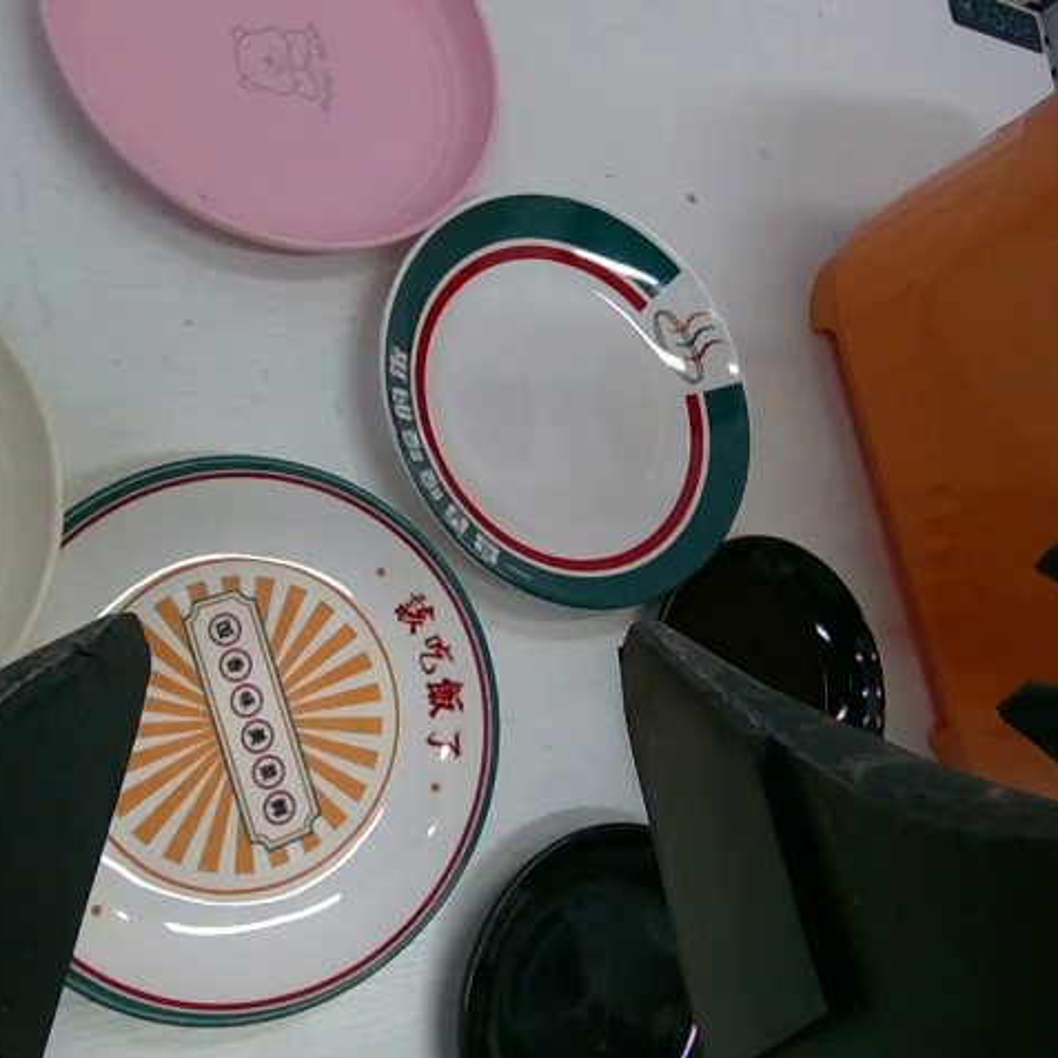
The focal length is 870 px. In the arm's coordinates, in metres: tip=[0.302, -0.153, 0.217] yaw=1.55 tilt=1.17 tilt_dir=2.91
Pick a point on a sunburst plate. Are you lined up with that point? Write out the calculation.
Sunburst plate: at (276, 744)
Going straight down, the gripper lands at: (171, 699)
Offset right in the picture ~ 0.040 m
Offset up in the picture ~ -0.016 m
Picture right, in the arm's axes = (cos(yaw), sin(yaw)) = (cos(1.55), sin(1.55)) = (0.021, 1.000)
Picture up, in the arm's axes = (-sin(yaw), cos(yaw)) = (-1.000, 0.021)
Move = offset right * picture right + offset up * picture up = 0.040 * (0.021, 1.000) + (-0.016) * (-1.000, 0.021) = (0.017, 0.040) m
New position = tip + move = (0.302, -0.153) + (0.017, 0.040) = (0.319, -0.113) m
Distance to move = sqrt(0.017**2 + 0.040**2) = 0.043 m
Lined up (within 0.02 m)? 0.043 >= 0.02, so no
